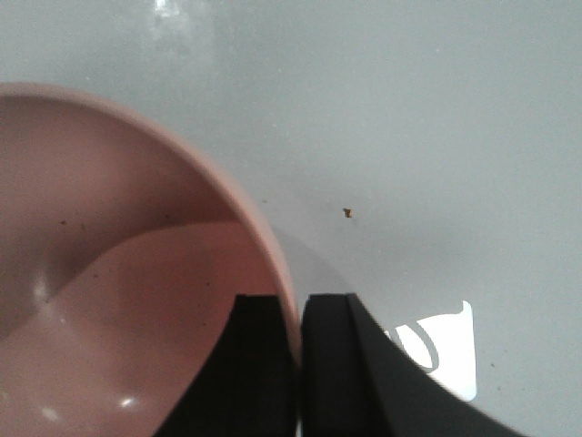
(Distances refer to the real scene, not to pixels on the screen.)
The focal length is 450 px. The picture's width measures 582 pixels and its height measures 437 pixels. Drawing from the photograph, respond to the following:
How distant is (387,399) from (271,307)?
0.131 feet

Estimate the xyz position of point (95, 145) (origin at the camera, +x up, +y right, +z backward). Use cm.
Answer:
(2.1, -6.5, -15.2)

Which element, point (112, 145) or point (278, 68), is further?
point (278, 68)

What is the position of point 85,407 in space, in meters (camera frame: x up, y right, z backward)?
(-0.073, -0.075, -0.166)

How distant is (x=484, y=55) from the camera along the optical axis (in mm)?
179

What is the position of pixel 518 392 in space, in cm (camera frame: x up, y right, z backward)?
(-7.2, 9.0, -17.6)

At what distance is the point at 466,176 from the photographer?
0.178 m

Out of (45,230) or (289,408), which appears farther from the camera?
(45,230)

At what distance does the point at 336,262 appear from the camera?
0.597ft

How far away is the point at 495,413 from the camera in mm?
176

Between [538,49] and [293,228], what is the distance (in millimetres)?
119

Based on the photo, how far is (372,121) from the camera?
182 mm

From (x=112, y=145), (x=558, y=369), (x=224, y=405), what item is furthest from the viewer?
(x=558, y=369)

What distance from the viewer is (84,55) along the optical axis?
19.1 cm

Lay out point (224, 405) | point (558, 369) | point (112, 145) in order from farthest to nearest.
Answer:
point (558, 369), point (112, 145), point (224, 405)

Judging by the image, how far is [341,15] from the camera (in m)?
0.184

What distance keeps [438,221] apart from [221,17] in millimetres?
121

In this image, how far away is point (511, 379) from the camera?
176mm

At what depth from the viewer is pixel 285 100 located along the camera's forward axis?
184 millimetres

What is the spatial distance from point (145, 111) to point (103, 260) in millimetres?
63

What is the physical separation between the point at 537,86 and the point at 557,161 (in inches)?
1.20

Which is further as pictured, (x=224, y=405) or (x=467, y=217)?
(x=467, y=217)

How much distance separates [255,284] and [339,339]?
0.080 metres
